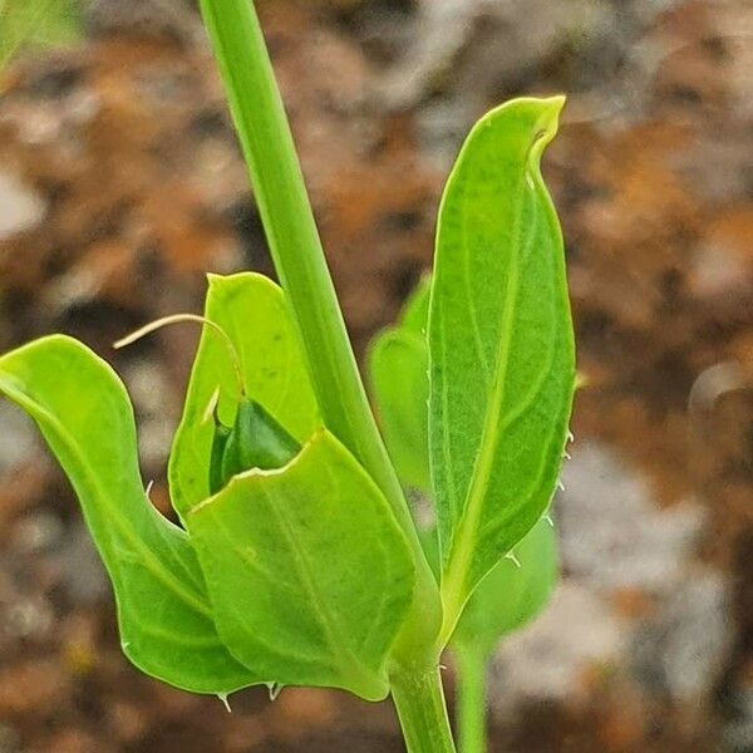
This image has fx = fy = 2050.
> Length of the small green leaflet at 496,345 (longest side) in centimeters? A rough figure will do.
2 centimeters
